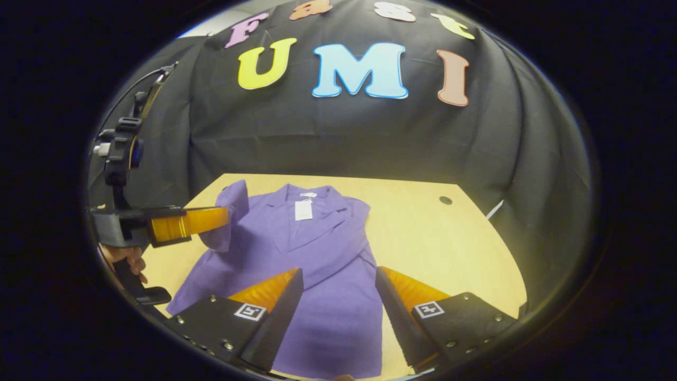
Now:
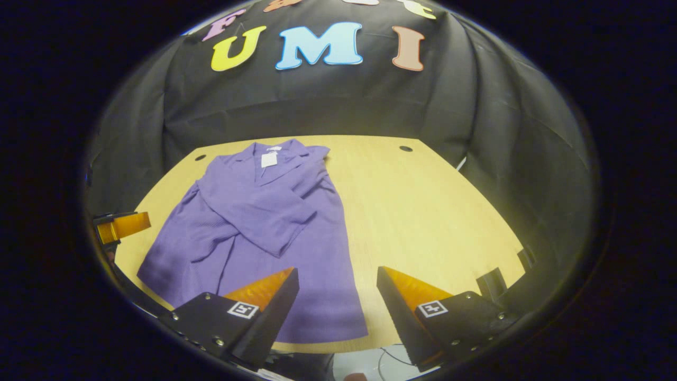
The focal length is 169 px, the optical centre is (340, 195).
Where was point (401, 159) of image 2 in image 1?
[439, 213]
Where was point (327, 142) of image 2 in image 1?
[366, 189]
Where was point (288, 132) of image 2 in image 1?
[325, 170]
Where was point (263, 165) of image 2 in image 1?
[297, 217]
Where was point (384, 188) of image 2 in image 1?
[422, 259]
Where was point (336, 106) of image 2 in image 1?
[377, 145]
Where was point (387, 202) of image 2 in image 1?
[424, 277]
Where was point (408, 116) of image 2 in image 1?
[450, 159]
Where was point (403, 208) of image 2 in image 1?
[437, 283]
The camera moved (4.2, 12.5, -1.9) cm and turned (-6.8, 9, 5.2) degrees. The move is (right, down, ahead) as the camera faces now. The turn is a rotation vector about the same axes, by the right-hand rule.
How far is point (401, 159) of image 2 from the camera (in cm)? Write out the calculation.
In image 1: (439, 213)
Lens distortion: too large to triangulate
Depth: about 52.8 cm
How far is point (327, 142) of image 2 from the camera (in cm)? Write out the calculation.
In image 1: (366, 189)
Lens distortion: too large to triangulate
Depth: about 62.2 cm
